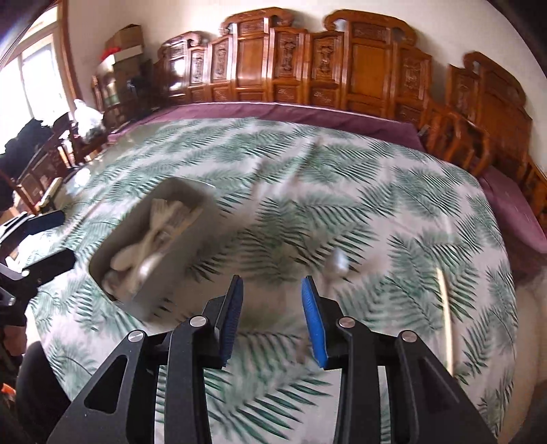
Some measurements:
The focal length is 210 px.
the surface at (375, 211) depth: 31.1 centimetres
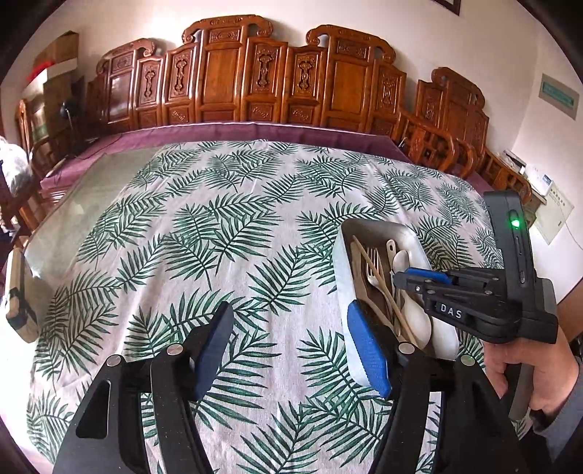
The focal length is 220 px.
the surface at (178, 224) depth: 33.1 centimetres
